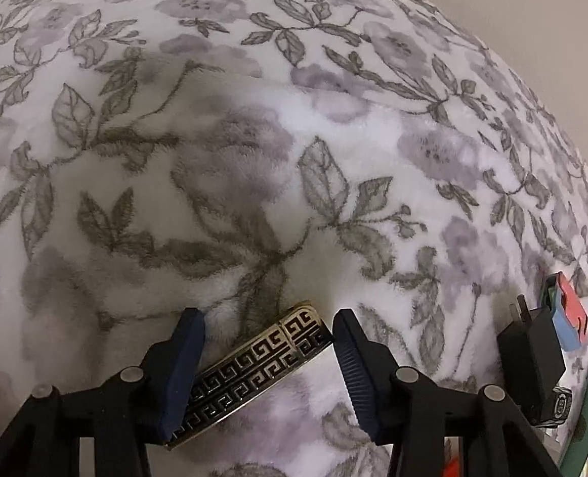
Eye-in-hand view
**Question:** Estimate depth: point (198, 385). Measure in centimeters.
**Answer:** 10.6

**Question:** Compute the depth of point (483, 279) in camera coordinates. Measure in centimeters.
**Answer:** 16.8

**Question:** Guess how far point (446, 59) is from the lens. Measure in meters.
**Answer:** 0.243

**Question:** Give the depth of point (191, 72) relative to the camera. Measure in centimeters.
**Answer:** 15.8

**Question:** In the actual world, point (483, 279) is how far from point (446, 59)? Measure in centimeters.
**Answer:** 21.5

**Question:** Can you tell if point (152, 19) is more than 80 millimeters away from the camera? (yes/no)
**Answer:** Yes.

